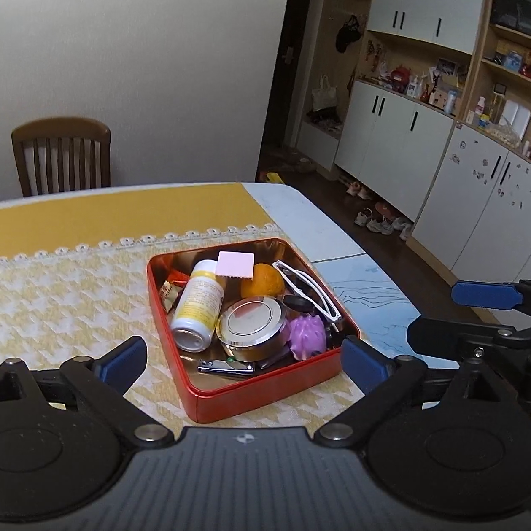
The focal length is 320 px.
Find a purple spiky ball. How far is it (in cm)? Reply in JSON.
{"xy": [307, 333], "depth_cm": 31.1}
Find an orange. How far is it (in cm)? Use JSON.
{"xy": [263, 281], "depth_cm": 35.8}
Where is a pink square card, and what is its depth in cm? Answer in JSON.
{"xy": [235, 264], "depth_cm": 35.9}
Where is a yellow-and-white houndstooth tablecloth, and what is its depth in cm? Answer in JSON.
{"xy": [16, 295], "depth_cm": 34.3}
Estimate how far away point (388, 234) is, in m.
2.13
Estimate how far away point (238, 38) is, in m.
1.03
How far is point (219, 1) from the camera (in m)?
0.90
